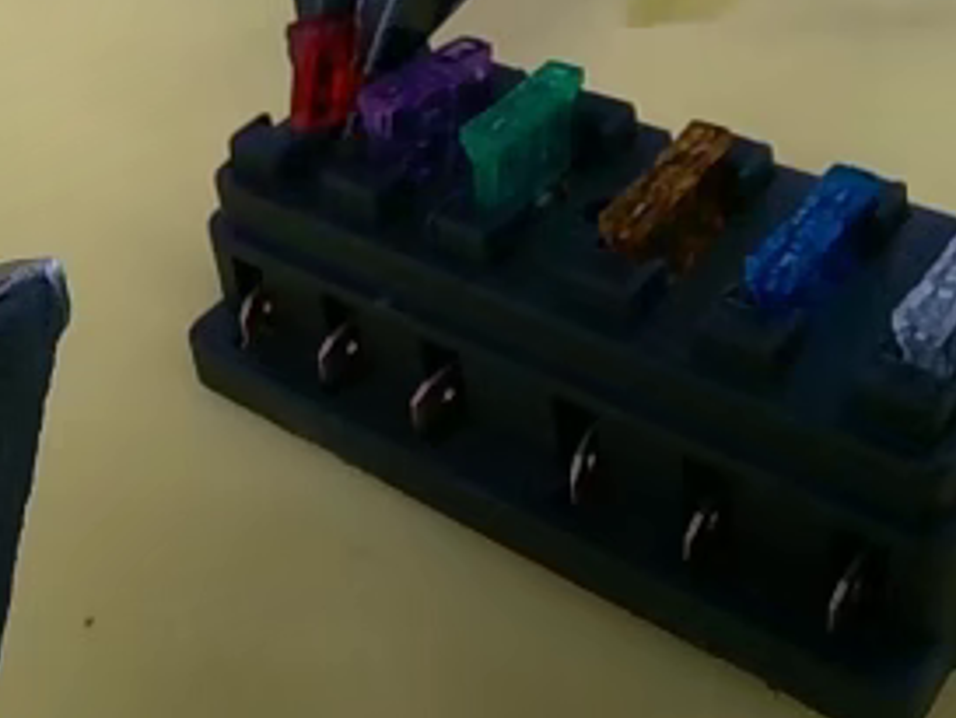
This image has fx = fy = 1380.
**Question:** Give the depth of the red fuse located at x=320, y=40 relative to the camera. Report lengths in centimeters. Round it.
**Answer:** Around 17 cm

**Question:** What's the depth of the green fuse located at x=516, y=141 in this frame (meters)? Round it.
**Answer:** Around 0.15 m

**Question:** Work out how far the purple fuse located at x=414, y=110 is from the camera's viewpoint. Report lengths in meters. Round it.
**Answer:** Around 0.16 m

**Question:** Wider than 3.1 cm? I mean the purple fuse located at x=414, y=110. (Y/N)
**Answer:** N

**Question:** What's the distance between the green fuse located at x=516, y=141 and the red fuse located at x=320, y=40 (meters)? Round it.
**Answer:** Around 0.03 m

